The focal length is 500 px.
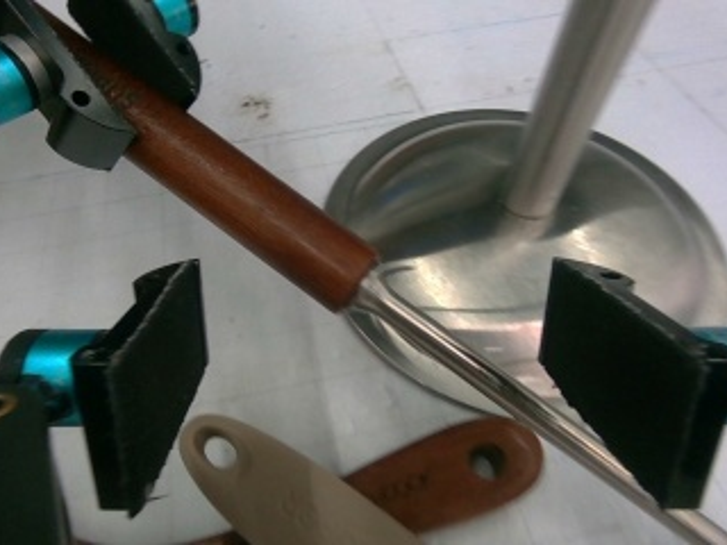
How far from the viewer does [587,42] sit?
4.96 inches

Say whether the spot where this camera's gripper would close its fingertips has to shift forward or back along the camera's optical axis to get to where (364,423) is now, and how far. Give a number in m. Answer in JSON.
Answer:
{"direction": "forward", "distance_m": 0.038}

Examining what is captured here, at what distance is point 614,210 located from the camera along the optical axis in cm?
20.0

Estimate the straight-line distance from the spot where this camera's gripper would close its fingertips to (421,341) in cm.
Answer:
2.2

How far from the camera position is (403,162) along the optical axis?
215 mm

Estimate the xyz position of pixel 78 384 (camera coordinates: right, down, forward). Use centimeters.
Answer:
(-3.5, 1.4, 5.8)

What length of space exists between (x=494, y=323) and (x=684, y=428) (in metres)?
0.103

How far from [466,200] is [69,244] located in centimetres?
16.1

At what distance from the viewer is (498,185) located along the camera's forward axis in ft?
0.677

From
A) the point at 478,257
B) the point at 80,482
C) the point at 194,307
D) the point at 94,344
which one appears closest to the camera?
the point at 94,344

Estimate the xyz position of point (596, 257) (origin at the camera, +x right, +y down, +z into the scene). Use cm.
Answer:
(8.4, -0.5, 18.5)

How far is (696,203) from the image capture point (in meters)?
0.206

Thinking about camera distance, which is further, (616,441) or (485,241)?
(485,241)

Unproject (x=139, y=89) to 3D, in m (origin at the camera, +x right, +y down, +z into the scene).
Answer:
(-0.054, -0.044, 0.114)

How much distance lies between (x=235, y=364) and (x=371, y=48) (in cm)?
19.6

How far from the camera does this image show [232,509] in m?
0.109

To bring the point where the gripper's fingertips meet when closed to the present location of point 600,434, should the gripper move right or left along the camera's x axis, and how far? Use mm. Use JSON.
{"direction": "right", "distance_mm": 38}

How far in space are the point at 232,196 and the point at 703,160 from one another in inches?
8.32

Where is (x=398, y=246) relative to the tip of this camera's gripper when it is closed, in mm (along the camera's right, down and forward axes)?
(13, -16, 76)

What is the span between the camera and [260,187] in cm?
10.7

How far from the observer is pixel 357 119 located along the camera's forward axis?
0.236 meters

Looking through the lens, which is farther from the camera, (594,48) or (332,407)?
(332,407)

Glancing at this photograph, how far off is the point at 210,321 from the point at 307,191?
0.070m

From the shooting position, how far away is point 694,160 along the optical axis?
8.77 inches

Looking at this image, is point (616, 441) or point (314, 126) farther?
point (314, 126)

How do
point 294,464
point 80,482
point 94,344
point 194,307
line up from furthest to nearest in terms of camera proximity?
1. point 80,482
2. point 294,464
3. point 194,307
4. point 94,344

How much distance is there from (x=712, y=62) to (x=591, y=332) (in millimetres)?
259
